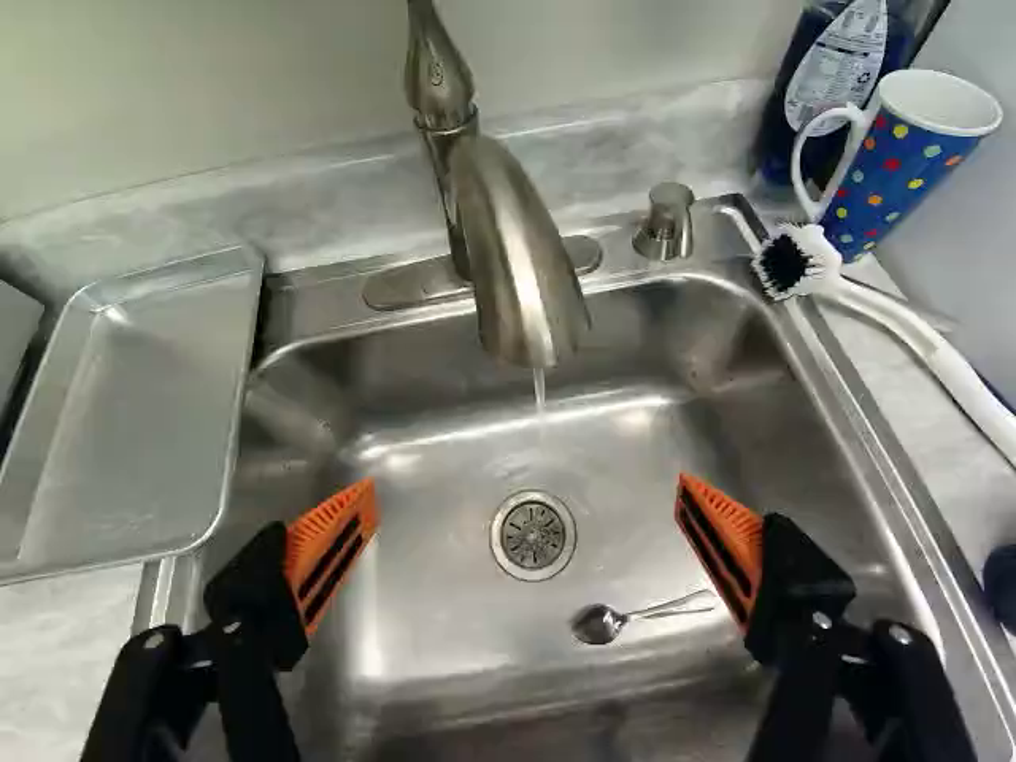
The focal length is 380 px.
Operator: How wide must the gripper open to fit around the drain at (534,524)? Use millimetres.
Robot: ~111 mm
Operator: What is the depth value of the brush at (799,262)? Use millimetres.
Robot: ~335 mm
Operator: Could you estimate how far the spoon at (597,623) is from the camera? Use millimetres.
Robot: ~446 mm
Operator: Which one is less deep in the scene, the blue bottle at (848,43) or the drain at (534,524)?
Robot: the blue bottle
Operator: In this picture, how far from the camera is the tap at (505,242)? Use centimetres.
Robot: ~16.0 cm
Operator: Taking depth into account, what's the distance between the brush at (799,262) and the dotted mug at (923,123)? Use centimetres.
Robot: ~11.6 cm
